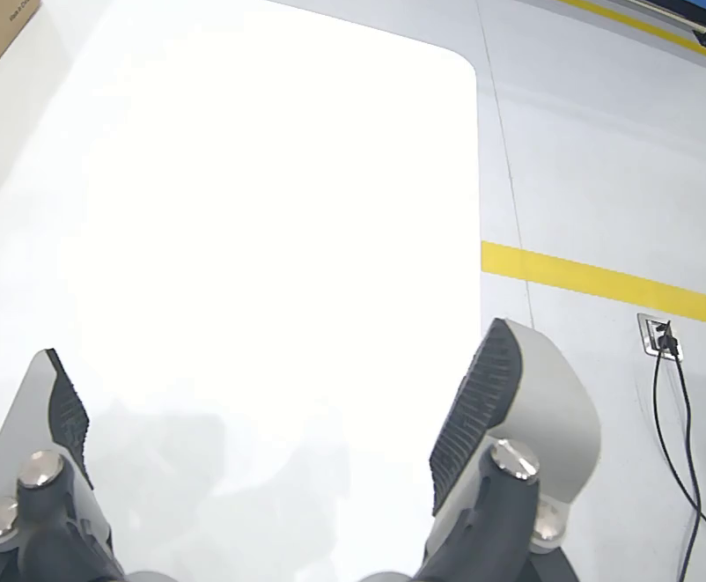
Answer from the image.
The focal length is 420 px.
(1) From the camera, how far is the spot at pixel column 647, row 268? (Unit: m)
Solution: 1.27m
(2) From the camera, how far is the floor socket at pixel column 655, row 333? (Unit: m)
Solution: 1.14m
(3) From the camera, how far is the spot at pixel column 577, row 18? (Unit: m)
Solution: 1.90m
